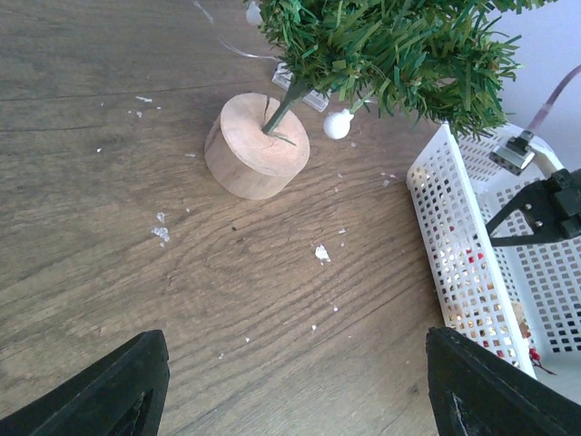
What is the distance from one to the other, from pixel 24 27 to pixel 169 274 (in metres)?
0.257

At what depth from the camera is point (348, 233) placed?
40.7cm

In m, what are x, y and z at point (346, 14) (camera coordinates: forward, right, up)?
(0.148, 0.022, 0.086)

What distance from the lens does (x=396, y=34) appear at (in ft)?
0.465

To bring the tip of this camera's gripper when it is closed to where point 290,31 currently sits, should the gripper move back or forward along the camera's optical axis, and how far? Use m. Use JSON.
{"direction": "forward", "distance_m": 0.053}

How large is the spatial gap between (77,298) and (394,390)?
0.983 feet

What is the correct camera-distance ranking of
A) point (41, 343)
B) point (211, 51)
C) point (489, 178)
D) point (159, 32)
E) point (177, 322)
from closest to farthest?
point (41, 343) < point (177, 322) < point (159, 32) < point (211, 51) < point (489, 178)

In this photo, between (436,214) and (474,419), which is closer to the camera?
(474,419)

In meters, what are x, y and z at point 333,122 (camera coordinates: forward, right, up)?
(0.206, 0.023, 0.057)

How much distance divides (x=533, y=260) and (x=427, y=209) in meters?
0.219

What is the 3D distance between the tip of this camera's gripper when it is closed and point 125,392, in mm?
42

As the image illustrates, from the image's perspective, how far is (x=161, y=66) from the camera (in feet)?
1.214

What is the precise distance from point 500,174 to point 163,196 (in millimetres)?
512

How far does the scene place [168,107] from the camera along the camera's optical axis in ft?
1.163

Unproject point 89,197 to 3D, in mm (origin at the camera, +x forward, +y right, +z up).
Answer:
(284, -165, 19)

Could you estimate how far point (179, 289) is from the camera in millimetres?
291

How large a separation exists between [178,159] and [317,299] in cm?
19.1

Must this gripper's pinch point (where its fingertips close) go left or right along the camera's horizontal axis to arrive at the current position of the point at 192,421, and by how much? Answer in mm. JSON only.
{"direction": "left", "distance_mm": 75}

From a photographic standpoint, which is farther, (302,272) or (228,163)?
(302,272)

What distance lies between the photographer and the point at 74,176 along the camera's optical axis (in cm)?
28.5

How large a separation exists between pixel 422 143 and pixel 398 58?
0.453 m

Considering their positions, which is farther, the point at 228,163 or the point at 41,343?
the point at 228,163

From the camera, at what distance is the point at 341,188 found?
0.431m

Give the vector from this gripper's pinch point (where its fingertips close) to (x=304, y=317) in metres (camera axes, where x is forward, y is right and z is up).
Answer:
(0.243, 0.009, -0.057)

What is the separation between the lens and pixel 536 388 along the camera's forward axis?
60 millimetres

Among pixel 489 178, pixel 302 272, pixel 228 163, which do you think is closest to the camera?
pixel 228 163

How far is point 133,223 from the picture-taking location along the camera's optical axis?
0.294m
